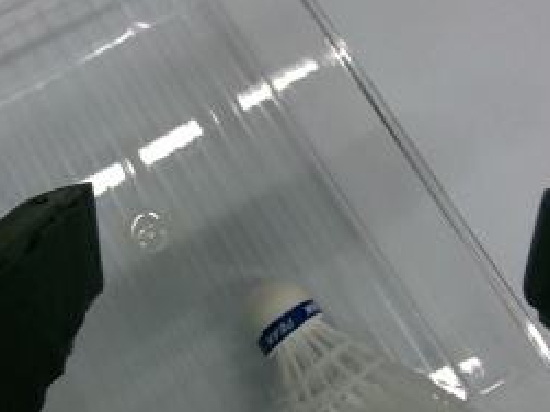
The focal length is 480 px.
white shuttlecock position in the image	(331, 364)
measured distance pixel (336, 73) to pixel (145, 358) (inches)	5.7
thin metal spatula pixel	No thin metal spatula in view
